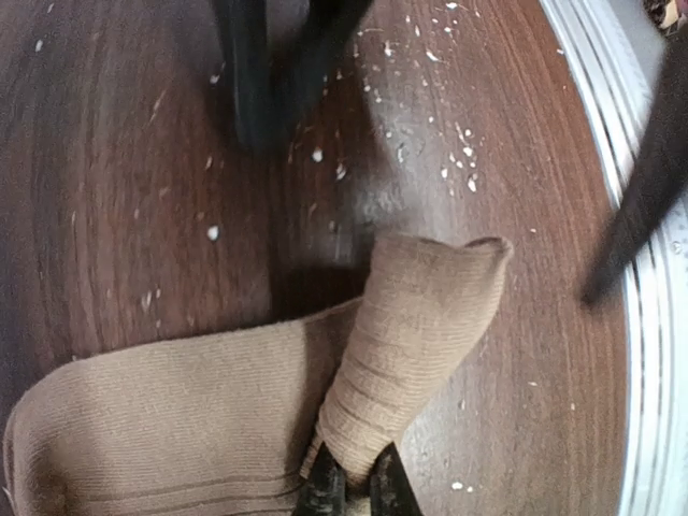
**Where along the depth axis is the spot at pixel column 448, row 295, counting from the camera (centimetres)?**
7.6 centimetres.

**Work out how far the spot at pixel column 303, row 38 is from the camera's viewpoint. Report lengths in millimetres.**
Looks like 101 millimetres.

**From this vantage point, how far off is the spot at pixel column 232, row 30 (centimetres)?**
That's 7.2 centimetres.

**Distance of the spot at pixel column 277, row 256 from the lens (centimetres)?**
Maybe 10.7 centimetres.

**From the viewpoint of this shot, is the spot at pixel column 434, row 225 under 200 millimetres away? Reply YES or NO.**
YES

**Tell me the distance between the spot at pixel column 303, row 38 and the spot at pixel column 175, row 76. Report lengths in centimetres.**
It comes to 4.5 centimetres.

